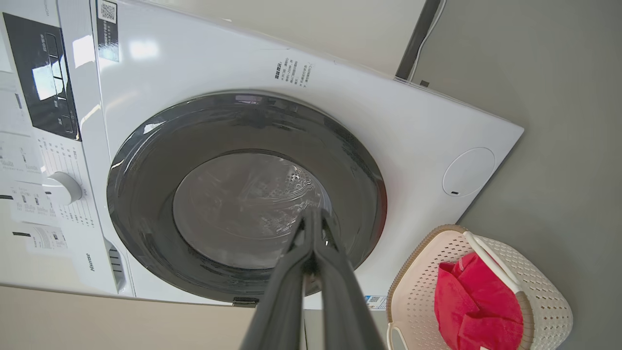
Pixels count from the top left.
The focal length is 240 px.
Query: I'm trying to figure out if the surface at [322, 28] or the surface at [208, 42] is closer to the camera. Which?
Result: the surface at [208, 42]
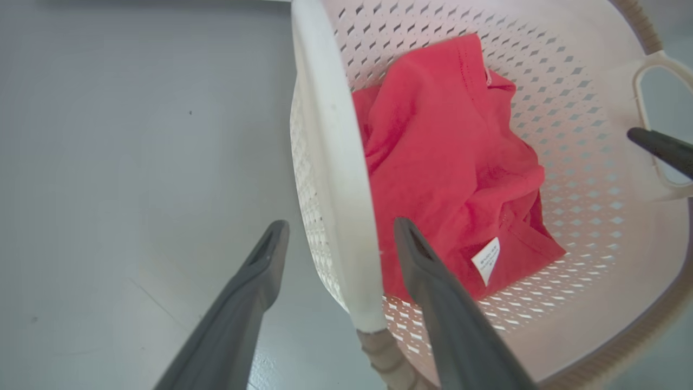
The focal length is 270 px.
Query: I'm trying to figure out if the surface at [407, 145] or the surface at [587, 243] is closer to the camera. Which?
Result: the surface at [407, 145]
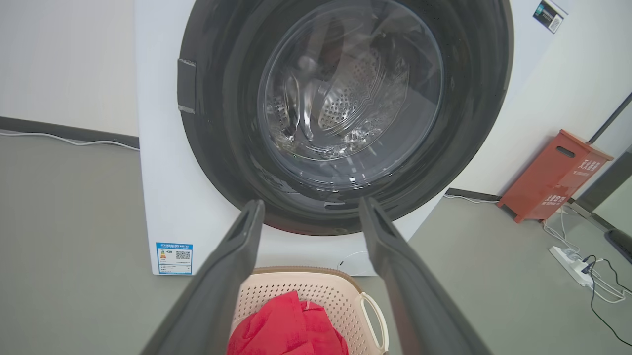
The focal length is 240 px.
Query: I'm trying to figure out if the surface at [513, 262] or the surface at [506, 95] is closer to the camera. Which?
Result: the surface at [506, 95]
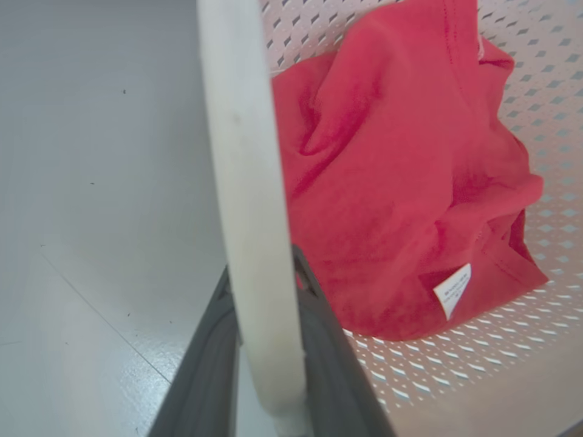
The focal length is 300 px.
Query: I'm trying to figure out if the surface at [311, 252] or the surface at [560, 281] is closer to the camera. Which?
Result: the surface at [311, 252]
